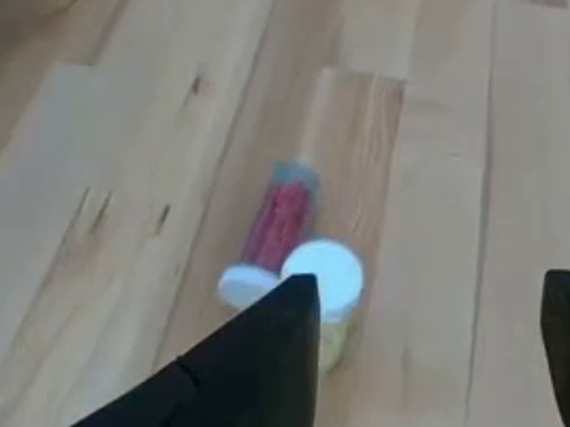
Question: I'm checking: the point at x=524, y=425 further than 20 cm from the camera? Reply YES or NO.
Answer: YES

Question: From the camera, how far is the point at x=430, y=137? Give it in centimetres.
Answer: 33.3 cm

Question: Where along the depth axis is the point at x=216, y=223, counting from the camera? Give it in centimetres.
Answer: 30.8 cm

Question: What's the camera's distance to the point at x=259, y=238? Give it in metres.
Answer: 0.282 m

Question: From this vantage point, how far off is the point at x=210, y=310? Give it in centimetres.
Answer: 28.6 cm

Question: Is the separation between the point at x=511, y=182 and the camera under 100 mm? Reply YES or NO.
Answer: NO

